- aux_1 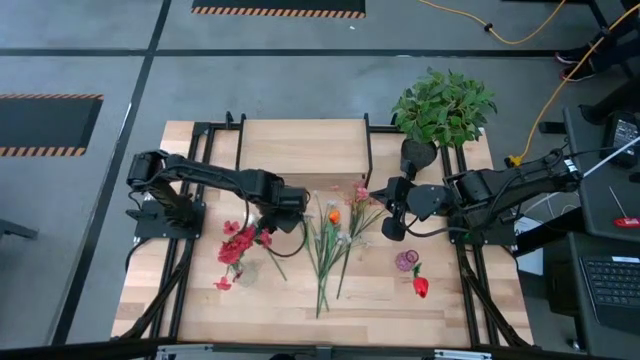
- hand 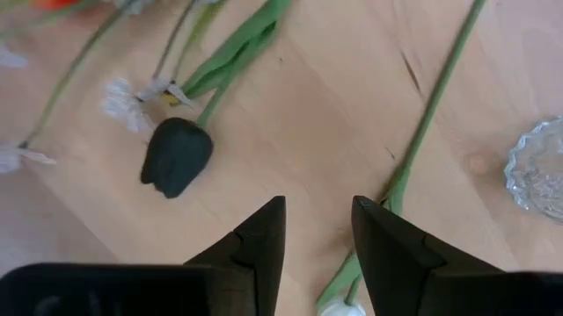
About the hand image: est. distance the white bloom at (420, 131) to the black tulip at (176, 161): 14.9 centimeters
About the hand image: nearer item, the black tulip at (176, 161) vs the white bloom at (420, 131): the black tulip
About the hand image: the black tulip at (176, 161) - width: 3.2 centimeters
